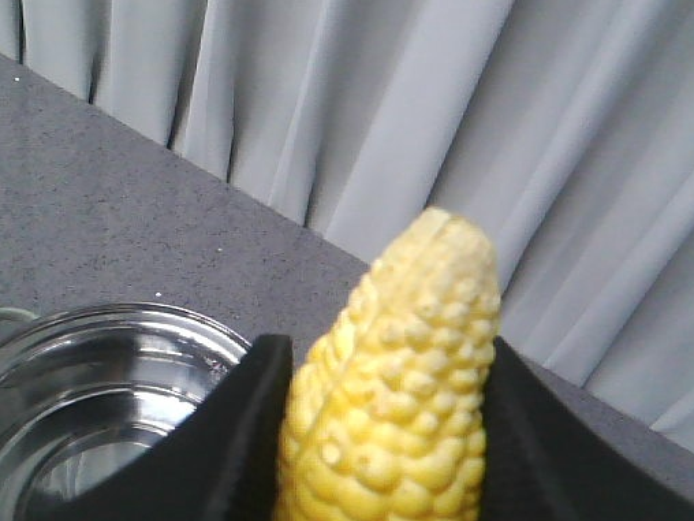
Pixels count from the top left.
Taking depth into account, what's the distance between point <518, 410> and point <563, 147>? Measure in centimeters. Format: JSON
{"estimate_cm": 55.4}
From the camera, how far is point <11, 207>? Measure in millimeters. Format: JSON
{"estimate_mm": 739}
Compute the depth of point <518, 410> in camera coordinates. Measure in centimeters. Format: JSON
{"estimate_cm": 9.2}
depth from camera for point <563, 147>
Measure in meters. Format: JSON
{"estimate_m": 0.604}
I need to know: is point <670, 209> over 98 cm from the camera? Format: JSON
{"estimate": false}
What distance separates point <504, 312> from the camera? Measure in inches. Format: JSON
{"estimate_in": 30.0}
